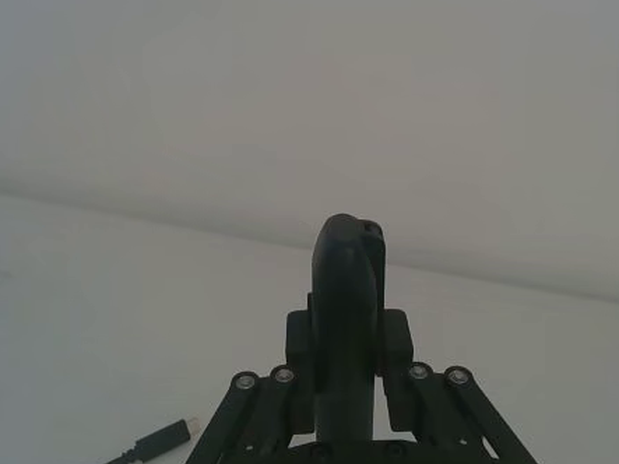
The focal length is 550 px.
- How far is pixel x=2, y=168 from me, looking through this camera?
- Looking through the camera, pixel x=2, y=168 is about 66.9 centimetres away.
- Determine the distance from pixel x=55, y=154 to pixel x=137, y=136.
- The segment joining pixel x=55, y=154 and pixel x=137, y=136 has a length of 12.2 centimetres.
- Could you estimate how far pixel x=155, y=38 is from the camera?
- The photo places pixel x=155, y=38 at a depth of 51.8 centimetres.
- Distance between pixel x=155, y=38 and pixel x=59, y=157 please
- Pixel x=59, y=157 lies at a distance from pixel x=155, y=38 of about 20.2 centimetres.
- Assess if pixel x=137, y=136 is at a larger distance from the camera than pixel x=154, y=280.
- Yes.
- Please tell me the depth of pixel x=59, y=157 as seen from the camera.
- The camera sees pixel x=59, y=157 at a depth of 62.7 centimetres.
